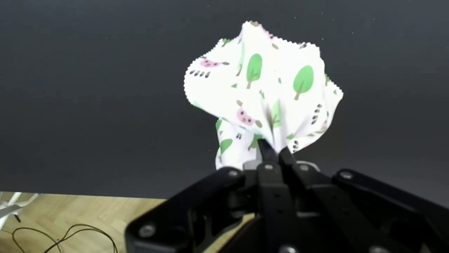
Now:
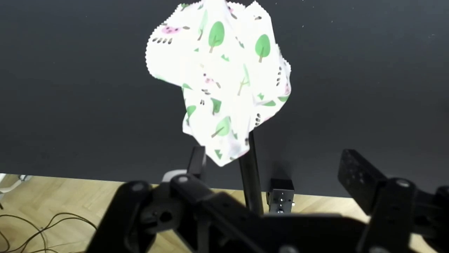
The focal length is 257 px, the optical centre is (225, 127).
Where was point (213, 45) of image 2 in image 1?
[251, 80]
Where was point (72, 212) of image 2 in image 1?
[88, 223]
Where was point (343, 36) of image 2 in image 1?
[364, 48]
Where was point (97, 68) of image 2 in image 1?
[117, 88]
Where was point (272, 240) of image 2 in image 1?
on the gripper
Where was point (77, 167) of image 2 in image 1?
[98, 185]
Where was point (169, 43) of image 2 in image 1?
[206, 76]
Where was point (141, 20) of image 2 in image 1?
[160, 39]
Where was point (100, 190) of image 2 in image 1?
[114, 201]
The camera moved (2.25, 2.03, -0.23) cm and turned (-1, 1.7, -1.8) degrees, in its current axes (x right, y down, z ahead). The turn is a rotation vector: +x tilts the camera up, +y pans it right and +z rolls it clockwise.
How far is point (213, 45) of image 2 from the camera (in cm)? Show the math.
Same point in image 1: (251, 80)
Lens distortion: small
Without the rotation = (251, 80) rotated by (1, -1.7, 1.8) degrees = (245, 76)
Parallax in x = 245 − 213 = 32 px
Pixels from centre = 245 − 225 = 20 px
Depth = (focal length × move right − pixels from centre × move ahead) ÷ parallax = (257 × 2.25 − 20 × (-0.23)) ÷ 32 = (578.25 − (-4.6)) ÷ 32 = 582.85 ÷ 32 = 18.2 cm
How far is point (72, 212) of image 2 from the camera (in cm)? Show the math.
Same point in image 1: (88, 223)
Lens distortion: small
Without the rotation = (88, 223) rotated by (1, -1.7, 1.8) degrees = (76, 215)
Parallax in x = 76 − 72 = 4 px, too small to triangulate
Estimated depth ≈ 166.2 cm
